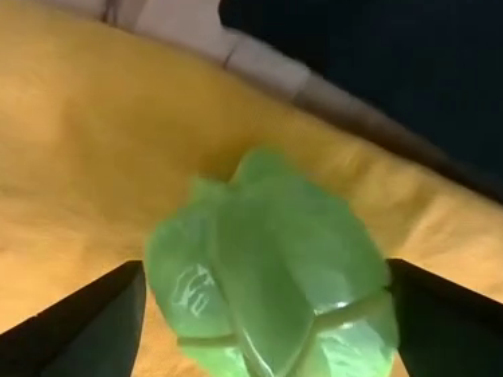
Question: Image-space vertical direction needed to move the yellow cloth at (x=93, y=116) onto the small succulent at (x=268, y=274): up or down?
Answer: down

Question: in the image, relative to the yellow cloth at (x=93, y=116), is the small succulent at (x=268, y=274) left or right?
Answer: right

